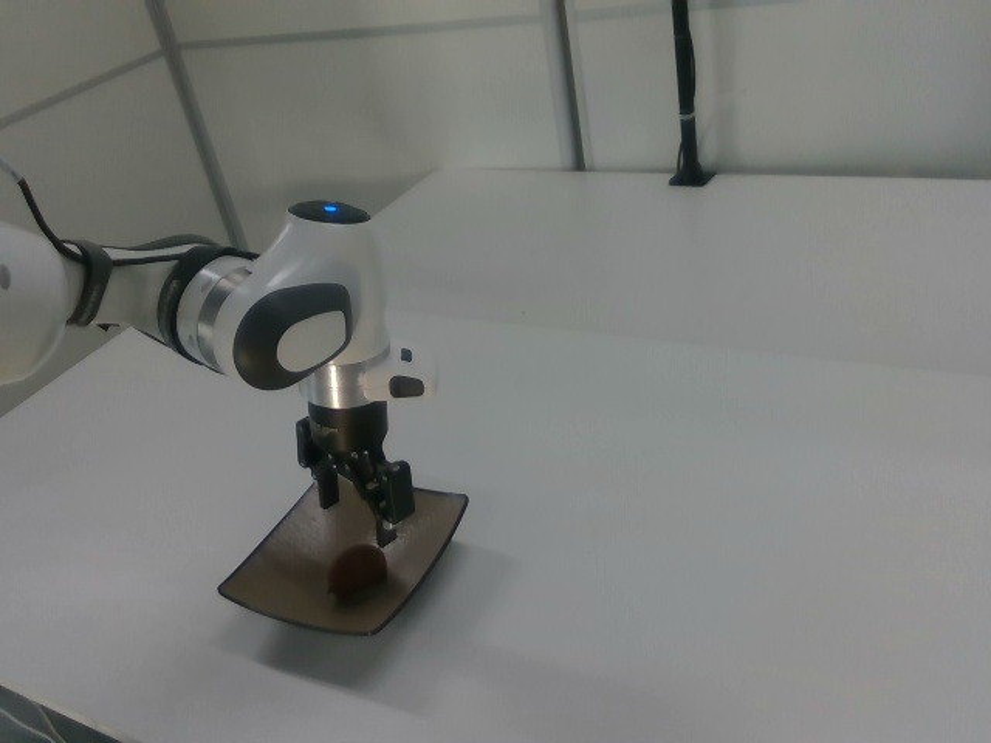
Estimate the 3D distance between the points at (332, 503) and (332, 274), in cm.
32.0
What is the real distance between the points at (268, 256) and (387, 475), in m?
0.242
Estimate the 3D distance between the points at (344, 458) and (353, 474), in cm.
2.2
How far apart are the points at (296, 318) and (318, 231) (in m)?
0.079
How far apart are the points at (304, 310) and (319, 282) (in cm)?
3.4
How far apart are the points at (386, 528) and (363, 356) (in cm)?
19.6
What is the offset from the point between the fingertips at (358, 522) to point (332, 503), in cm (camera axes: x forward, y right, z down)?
2.2, -3.1, -1.6
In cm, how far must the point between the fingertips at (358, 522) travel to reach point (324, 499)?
4.5
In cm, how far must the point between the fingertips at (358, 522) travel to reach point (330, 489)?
4.7
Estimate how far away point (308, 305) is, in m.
0.748
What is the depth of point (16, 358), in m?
0.563
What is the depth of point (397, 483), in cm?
89.3
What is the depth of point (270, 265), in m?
0.754
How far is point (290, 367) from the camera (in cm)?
75.1
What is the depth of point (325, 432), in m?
0.880
